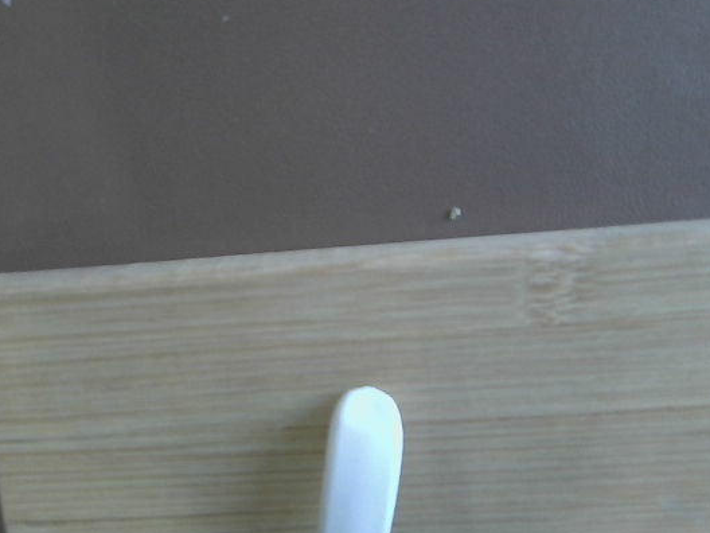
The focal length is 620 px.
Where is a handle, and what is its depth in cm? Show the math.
Position in the image: (358, 491)
Edge pixels: (325, 477), (398, 483)
Apparent size = sqrt((398 - 325)**2 + (483 - 477)**2) = 73 px
Real size ~ 1.7 cm
Depth = focal length * real size / apparent size = 620 * 1.7 / 73 = 14.4 cm
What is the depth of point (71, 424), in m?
0.157
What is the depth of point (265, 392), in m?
0.152
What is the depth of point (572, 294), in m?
0.144
